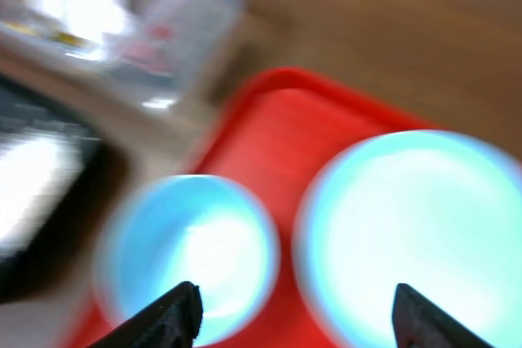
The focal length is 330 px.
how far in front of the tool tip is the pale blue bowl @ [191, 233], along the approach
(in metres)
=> Approximately 0.157 m.
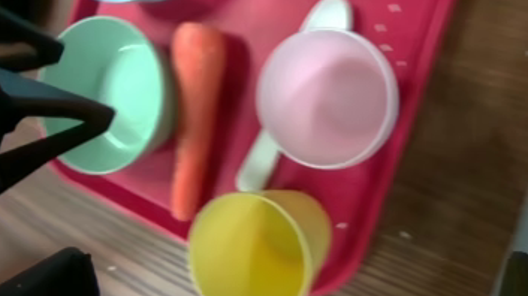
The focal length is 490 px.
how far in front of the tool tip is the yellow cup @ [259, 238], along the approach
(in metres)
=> Approximately 0.194 m.
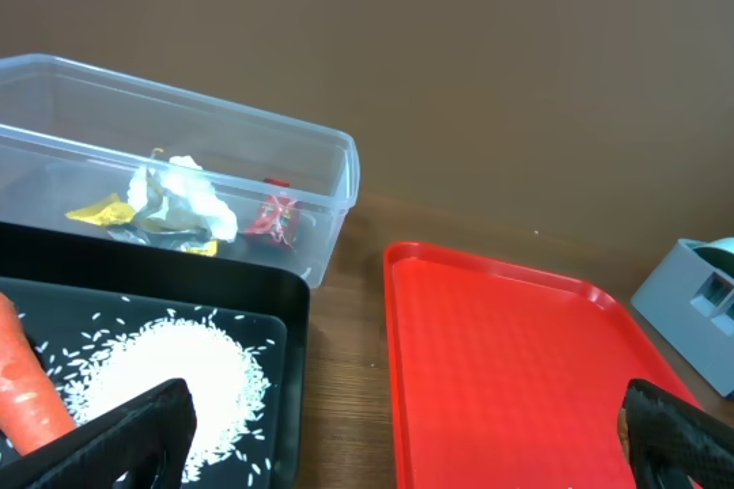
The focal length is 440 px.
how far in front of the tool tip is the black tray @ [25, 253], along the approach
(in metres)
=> Approximately 0.194 m.
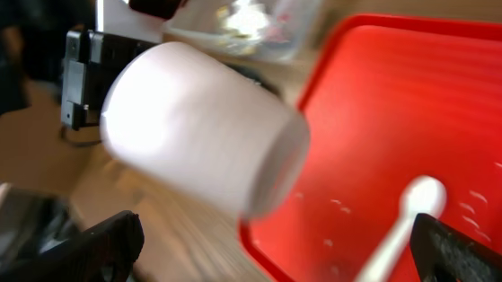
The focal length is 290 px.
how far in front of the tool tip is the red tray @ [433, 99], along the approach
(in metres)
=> Approximately 0.269 m.
